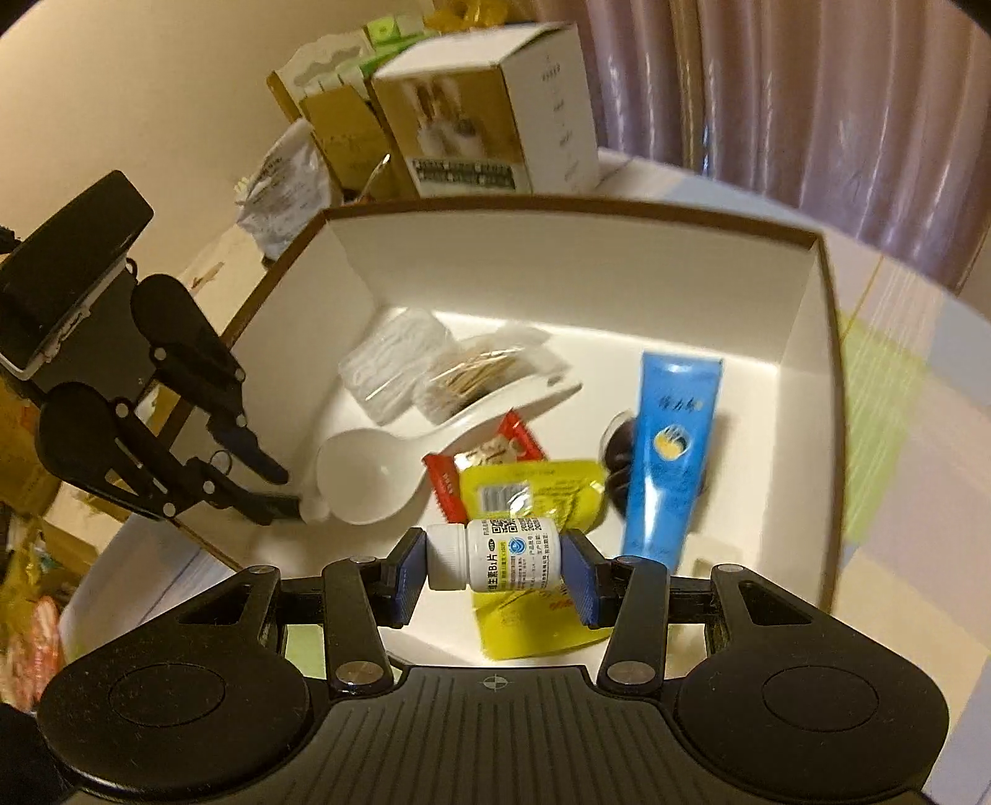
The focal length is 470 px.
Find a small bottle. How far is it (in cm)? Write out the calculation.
Location: (483, 555)
Edge pixels: (491, 519), (495, 591)
Size in the image = sqrt((495 - 491)^2 + (591 - 519)^2) = 72 px
Real size ≈ 2.2 cm
Depth = focal length * real size / size in the image = 470 * 2.2 / 72 = 14.4 cm
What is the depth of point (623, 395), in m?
0.294
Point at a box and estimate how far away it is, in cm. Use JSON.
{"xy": [490, 110], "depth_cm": 27.8}
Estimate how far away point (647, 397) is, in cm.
23.5
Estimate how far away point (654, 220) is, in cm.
22.3
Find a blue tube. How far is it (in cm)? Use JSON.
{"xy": [679, 387], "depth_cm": 22.9}
